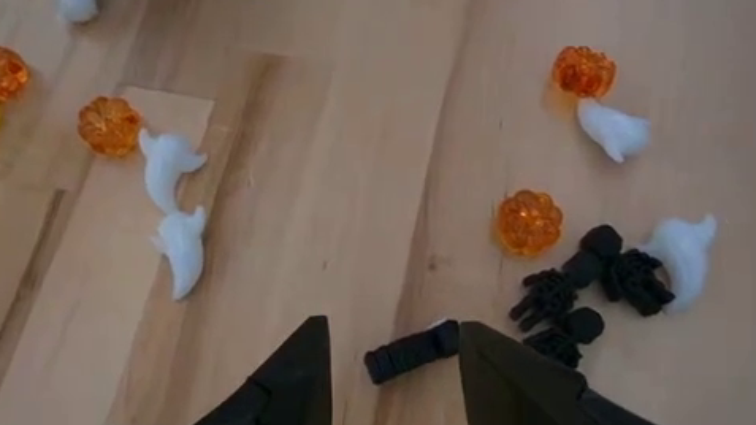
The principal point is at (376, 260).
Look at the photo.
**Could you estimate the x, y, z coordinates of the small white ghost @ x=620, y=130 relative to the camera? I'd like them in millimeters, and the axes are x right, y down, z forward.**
[88, -47, 184]

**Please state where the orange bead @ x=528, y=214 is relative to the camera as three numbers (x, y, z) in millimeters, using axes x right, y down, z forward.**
[54, -16, 180]

